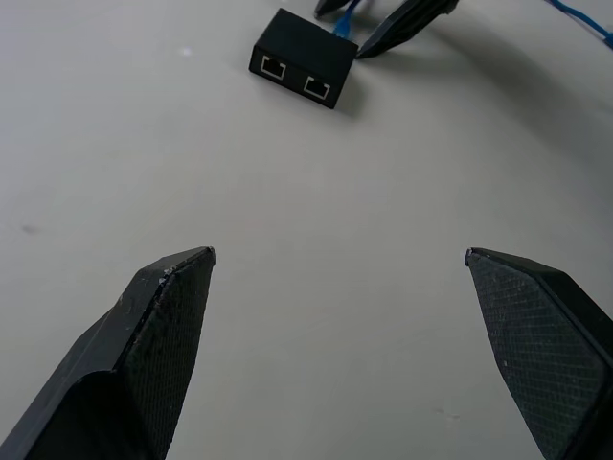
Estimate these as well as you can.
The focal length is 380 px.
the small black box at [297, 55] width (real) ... 5.2 centimetres
